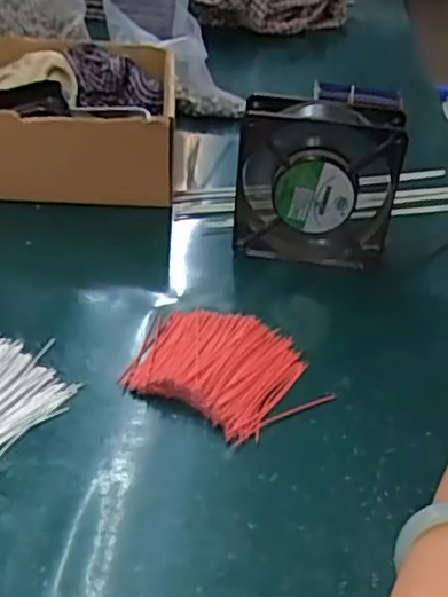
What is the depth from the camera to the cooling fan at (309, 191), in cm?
53.7
